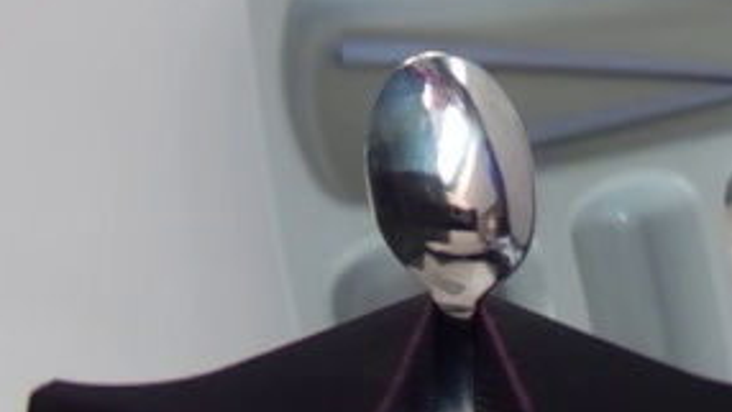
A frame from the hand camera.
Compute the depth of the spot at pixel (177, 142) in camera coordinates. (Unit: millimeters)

About 186 mm.

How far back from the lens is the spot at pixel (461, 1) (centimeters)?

About 19.1 cm.

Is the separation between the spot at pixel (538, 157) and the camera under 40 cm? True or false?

True.

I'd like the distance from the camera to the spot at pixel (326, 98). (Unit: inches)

About 7.5 in.

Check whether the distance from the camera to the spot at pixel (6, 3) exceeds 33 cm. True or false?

False.

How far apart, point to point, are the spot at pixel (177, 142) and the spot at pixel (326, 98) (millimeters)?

About 52 mm.

